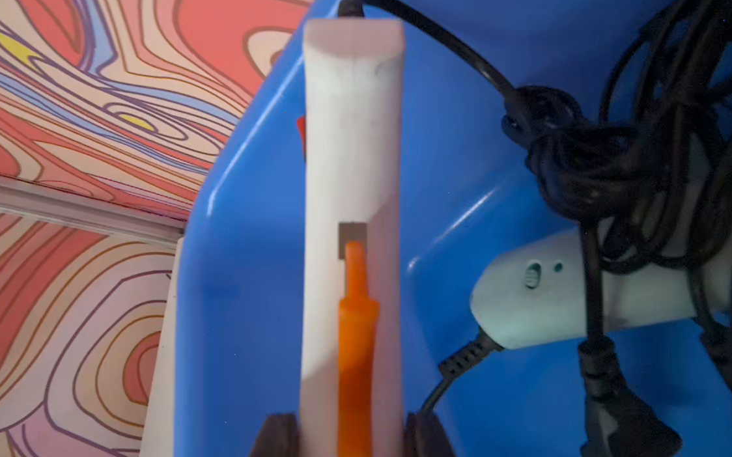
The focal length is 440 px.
| Distance (the spot at (468, 250), the spot at (630, 263)) (centimeters) | 11 |
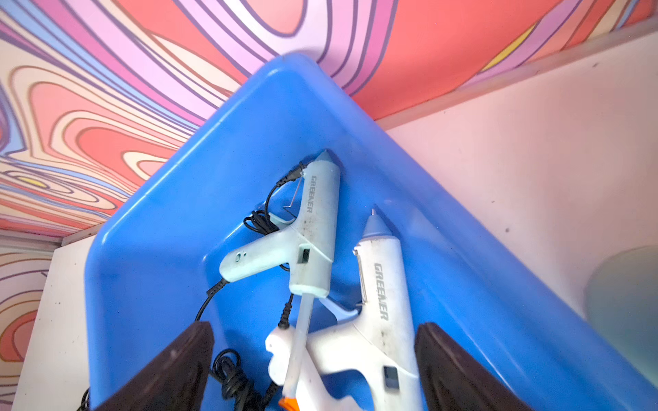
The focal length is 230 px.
| Distance (the spot at (201, 86), the spot at (288, 392)) (centimeters) | 31 |
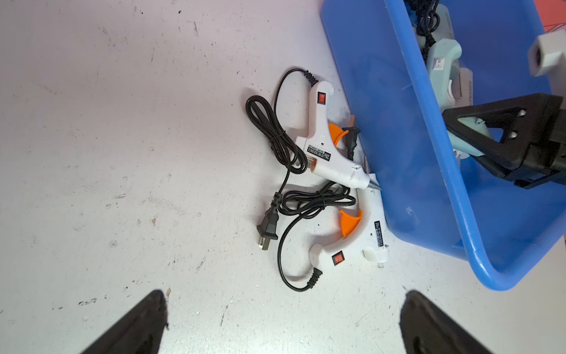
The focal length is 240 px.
| Distance (the spot at (84, 336), the spot at (50, 342)) (centimeters) | 2 |
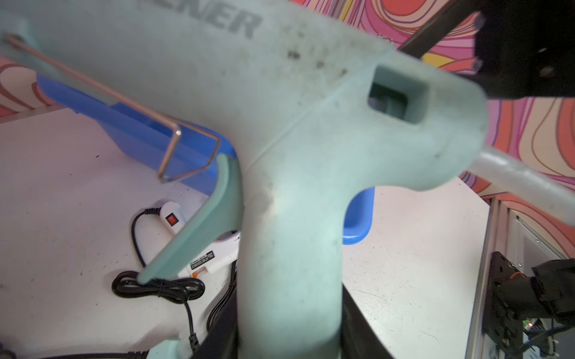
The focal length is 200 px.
| Distance (the spot at (492, 262), the spot at (62, 150)) (centimeters) | 82 |
